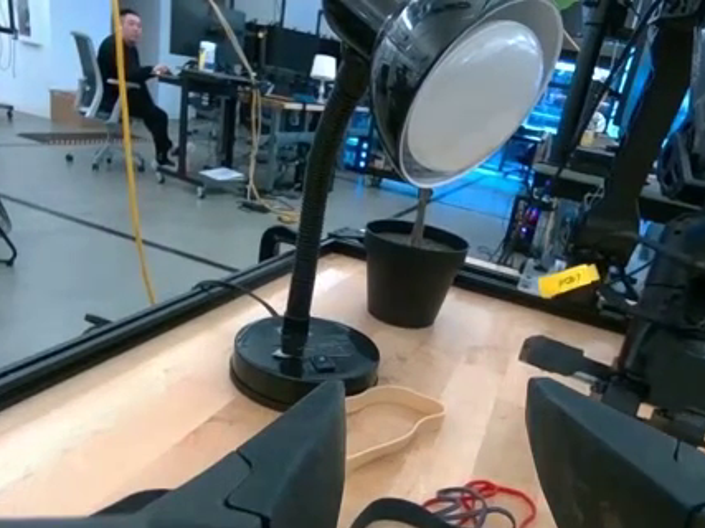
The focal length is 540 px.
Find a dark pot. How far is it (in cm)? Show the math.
Pixel: (410, 271)
Edges: (368, 265), (451, 285)
Size in pixels = sqrt((451 - 368)^2 + (285 - 265)^2) = 85 px
Physical size: about 9.4 cm
Distance = focal length * physical size / size in pixels = 540 * 9.4 / 85 = 59.7 cm
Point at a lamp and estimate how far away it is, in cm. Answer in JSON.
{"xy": [454, 56], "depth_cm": 28.2}
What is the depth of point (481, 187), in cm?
492.7
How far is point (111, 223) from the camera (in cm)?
336.2
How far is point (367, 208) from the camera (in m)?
4.626
